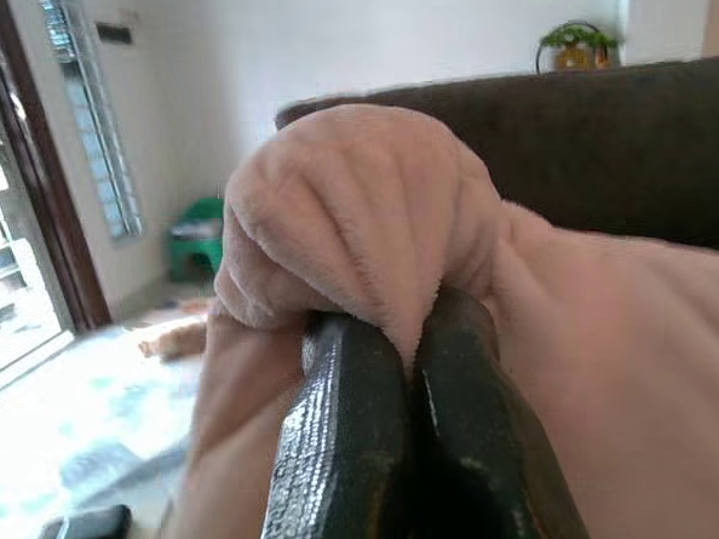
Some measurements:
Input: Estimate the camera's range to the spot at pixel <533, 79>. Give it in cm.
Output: 65.1
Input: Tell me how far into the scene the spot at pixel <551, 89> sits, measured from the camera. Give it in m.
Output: 0.636
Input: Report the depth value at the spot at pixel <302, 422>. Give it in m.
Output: 0.062
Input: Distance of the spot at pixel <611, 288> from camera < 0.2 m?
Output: yes
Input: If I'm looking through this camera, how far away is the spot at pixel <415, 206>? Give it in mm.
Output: 87
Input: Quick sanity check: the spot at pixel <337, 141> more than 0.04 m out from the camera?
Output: yes
